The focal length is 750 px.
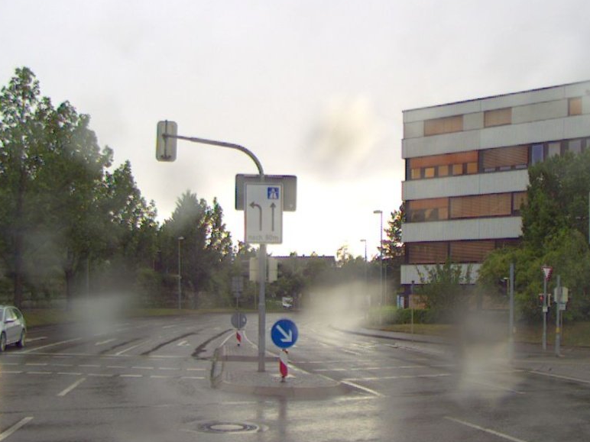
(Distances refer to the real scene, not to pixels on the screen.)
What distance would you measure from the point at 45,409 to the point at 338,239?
33.2 ft

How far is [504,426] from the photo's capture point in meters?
10.2

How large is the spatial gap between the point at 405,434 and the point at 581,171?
126 ft

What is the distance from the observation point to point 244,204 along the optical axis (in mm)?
19302

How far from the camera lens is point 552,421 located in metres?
11.1

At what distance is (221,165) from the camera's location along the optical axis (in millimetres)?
19246

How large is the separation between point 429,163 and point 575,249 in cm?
1753

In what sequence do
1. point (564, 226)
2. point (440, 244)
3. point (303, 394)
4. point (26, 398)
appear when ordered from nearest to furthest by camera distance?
point (26, 398) → point (303, 394) → point (564, 226) → point (440, 244)

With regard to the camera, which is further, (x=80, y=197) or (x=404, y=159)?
(x=404, y=159)

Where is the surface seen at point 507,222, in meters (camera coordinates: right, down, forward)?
(15.18, 0.17, 54.97)

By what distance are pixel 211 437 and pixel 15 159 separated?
2554 centimetres

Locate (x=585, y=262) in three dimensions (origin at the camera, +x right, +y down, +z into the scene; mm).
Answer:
(15854, 2243, 41855)

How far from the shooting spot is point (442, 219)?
190 feet

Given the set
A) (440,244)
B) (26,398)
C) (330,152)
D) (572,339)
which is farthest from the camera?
(440,244)

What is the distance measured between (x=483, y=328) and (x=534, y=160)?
437 inches

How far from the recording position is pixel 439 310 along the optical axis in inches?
2009

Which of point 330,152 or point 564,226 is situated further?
point 564,226

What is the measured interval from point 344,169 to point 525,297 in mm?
26591

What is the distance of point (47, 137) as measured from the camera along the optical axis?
38.0 m

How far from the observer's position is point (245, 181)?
19365mm

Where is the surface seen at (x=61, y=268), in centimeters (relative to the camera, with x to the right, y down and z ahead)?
(-1836, 355, 5828)

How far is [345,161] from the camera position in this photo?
19.3 metres

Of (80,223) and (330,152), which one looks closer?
(330,152)
